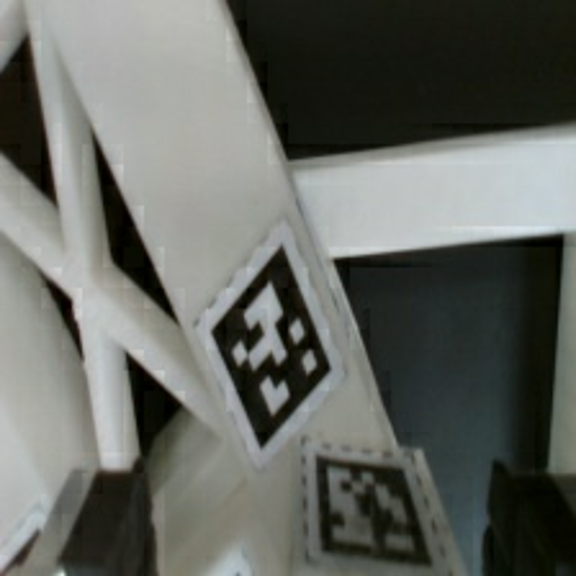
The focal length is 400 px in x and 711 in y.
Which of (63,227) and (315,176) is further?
(315,176)

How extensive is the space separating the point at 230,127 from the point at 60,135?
0.045 meters

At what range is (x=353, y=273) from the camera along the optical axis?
192mm

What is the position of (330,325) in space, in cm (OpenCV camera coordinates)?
(0.9, 0.6, 9.7)

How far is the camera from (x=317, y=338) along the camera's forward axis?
0.097 meters

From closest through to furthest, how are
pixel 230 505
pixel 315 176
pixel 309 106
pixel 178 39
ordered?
pixel 178 39
pixel 230 505
pixel 315 176
pixel 309 106

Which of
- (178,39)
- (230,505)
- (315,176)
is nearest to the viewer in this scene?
(178,39)

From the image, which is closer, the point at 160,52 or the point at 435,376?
the point at 160,52

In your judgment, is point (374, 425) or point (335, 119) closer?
point (374, 425)

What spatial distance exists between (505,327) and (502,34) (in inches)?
3.02

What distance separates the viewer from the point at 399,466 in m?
0.092

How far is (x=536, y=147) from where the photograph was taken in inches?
6.23

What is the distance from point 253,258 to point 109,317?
4.2 centimetres

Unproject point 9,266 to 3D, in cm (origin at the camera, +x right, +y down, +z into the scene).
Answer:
(-7.8, -0.3, 11.2)

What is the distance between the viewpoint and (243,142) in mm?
93

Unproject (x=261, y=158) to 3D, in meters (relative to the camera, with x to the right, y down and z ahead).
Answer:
(-0.007, -0.016, 0.094)

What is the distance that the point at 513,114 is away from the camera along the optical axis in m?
0.184

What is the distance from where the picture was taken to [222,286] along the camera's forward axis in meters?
0.097

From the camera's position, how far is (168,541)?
0.118 m

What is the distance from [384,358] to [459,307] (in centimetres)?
3.8

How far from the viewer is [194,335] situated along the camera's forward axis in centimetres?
9.9

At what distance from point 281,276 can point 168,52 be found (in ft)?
0.125

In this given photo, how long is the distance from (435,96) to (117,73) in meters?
0.138
